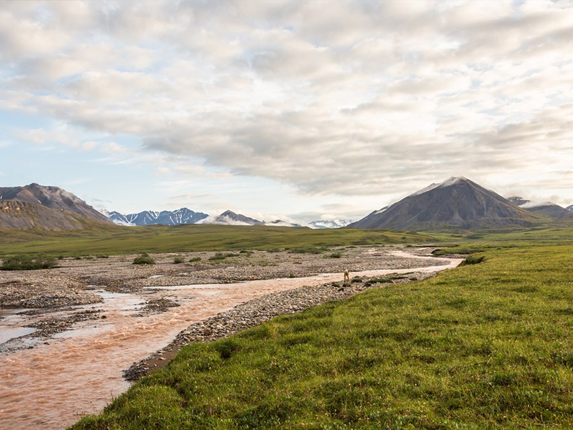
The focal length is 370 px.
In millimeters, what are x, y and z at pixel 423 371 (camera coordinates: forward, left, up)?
(14870, -5530, -6334)

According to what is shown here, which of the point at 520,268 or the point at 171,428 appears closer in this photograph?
the point at 171,428

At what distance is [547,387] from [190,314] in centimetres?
3089

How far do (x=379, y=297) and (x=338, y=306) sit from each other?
164 inches

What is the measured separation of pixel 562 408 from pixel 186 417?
40.2 feet

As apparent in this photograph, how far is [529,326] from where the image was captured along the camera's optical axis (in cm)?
1865

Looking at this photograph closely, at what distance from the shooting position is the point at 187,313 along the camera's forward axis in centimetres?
3771

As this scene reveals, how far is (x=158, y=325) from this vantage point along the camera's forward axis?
108ft

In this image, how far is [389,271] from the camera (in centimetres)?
7648

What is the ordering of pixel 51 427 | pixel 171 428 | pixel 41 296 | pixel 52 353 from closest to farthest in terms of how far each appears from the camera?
1. pixel 171 428
2. pixel 51 427
3. pixel 52 353
4. pixel 41 296

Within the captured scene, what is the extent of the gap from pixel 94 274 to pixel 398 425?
8217 cm

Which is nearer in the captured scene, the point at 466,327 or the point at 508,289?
the point at 466,327

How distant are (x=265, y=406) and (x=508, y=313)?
1640 centimetres

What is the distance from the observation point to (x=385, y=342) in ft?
63.4

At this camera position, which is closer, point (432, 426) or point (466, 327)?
point (432, 426)

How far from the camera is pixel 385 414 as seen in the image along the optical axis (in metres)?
11.8

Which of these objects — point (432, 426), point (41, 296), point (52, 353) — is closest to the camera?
point (432, 426)

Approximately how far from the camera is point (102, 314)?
38.7m

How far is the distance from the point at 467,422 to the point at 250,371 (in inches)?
377

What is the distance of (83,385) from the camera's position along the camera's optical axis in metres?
20.1

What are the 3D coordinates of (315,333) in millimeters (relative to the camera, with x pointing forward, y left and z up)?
(22204, -1739, -7069)

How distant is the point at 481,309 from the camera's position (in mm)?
23693

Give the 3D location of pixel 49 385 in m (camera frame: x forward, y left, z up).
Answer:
(20.46, 12.58, -9.08)
